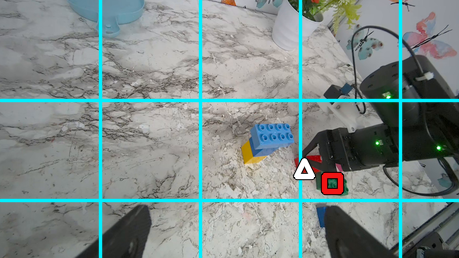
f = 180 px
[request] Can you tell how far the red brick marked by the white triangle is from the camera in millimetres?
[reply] 359 millimeters
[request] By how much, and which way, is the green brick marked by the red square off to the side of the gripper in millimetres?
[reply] right by 196 millimeters
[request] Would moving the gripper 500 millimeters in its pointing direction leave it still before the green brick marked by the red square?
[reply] no
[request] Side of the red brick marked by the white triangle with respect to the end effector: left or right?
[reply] right
